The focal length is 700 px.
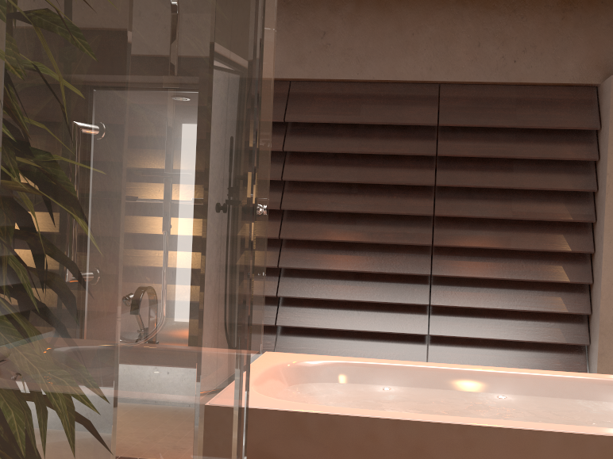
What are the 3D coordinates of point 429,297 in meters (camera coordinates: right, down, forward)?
(0.81, 0.45, 4.58)

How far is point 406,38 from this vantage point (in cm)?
449

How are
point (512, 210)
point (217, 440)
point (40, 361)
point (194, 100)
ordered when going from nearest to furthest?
point (40, 361)
point (194, 100)
point (217, 440)
point (512, 210)

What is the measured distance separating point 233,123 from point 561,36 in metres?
4.34

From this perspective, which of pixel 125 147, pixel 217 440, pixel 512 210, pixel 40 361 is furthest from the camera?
pixel 512 210

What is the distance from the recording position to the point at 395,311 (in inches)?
177

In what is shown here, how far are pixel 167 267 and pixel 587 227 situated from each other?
4352mm

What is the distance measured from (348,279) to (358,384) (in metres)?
1.75

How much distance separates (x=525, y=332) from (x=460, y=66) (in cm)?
172

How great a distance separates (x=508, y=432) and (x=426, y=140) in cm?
272

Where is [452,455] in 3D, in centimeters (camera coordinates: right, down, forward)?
(42, 66, 202)

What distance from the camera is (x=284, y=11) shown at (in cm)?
462

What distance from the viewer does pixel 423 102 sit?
14.7 feet

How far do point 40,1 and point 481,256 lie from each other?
171 inches

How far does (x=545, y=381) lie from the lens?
2.76m

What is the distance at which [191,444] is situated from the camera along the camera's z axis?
428mm

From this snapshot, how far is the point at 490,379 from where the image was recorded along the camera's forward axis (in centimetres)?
279

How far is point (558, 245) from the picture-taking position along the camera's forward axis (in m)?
4.29

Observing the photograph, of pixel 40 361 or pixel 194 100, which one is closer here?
pixel 40 361

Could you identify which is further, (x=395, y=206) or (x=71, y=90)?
(x=395, y=206)

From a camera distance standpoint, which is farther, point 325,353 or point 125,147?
point 325,353

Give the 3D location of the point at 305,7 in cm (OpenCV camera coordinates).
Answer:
(-1, -145, 460)

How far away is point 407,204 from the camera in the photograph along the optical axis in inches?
175
